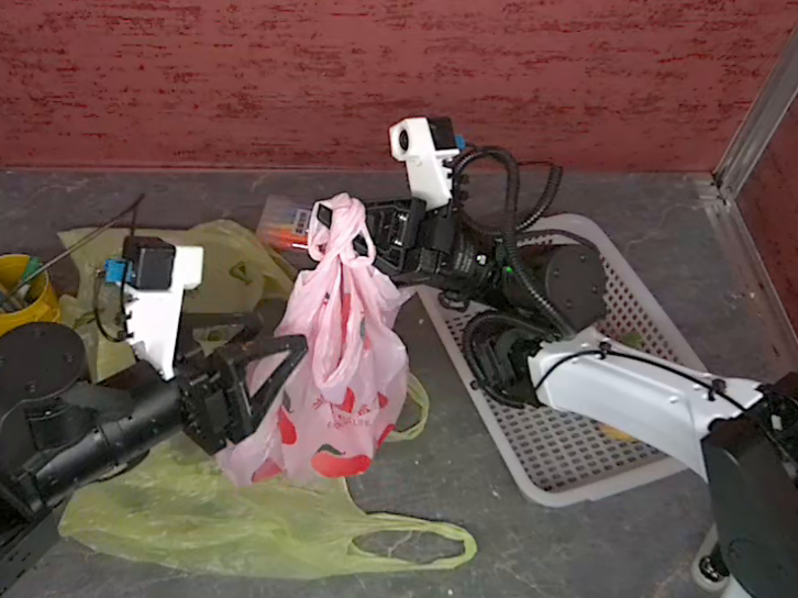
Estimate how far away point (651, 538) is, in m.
0.885
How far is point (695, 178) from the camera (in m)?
1.236
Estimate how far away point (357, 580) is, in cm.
85.5
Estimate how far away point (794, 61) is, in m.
1.072
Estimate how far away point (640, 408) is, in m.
0.571
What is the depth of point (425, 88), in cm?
113.1
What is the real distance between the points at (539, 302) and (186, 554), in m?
0.505
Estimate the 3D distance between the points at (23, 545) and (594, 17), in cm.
92.5
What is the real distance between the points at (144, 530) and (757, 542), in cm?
58.7
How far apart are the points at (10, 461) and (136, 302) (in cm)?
12.5
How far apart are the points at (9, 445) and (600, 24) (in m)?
0.915
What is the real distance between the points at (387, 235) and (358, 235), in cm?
3.6
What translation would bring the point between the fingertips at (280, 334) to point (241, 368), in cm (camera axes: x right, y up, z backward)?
-2.3, -1.4, 7.8
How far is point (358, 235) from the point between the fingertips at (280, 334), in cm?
9.7
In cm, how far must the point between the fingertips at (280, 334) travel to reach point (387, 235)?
11.9
